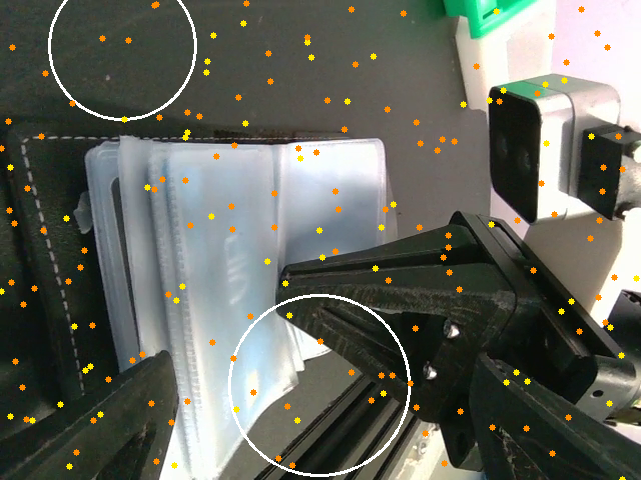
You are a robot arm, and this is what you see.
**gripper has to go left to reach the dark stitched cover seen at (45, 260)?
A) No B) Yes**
B) Yes

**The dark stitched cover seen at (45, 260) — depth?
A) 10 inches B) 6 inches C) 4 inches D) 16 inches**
C) 4 inches

